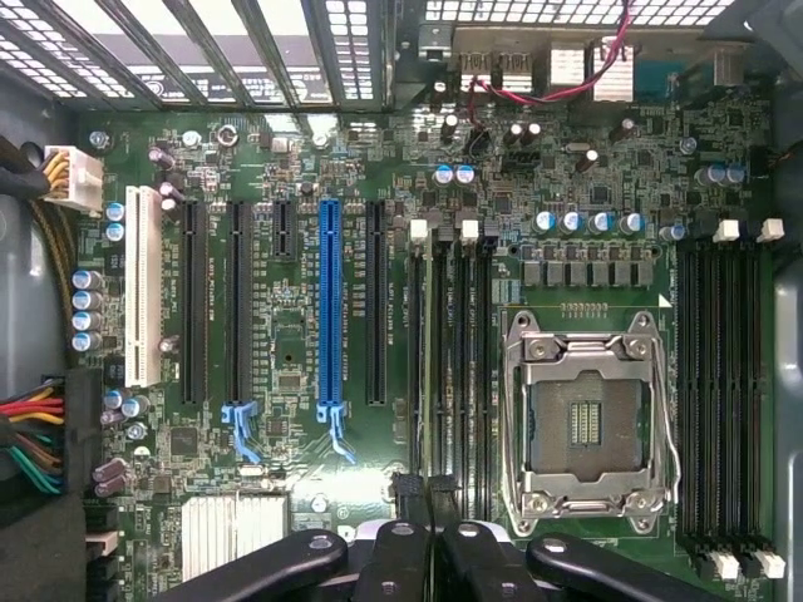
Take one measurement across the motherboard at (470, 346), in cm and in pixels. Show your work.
Real size ≈ 31.4 cm
Opposite edges: (78, 346), (769, 346)
Apparent size = 769 - 78 = 691 px
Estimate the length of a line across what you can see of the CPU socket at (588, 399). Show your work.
Real size ≈ 8.3 cm
Opposite edges: (587, 332), (591, 515)
Apparent size = sqrt((591 - 587)^2 + (515 - 332)^2) = 183 px
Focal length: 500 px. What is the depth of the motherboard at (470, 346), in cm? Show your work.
Depth = focal length * real size / apparent size = 500 * 31.4 / 691 = 22.7 cm
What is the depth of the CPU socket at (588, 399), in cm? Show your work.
Depth = focal length * real size / apparent size = 500 * 8.3 / 183 = 22.7 cm
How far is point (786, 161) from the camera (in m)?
0.223
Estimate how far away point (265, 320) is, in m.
0.225
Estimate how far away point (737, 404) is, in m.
0.228
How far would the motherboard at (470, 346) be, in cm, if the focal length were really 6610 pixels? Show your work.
Depth = focal length * real size / apparent size = 6610 * 31.4 / 691 = 300.4 cm
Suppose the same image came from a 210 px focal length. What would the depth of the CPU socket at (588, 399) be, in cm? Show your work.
Depth = focal length * real size / apparent size = 210 * 8.3 / 183 = 9.5 cm
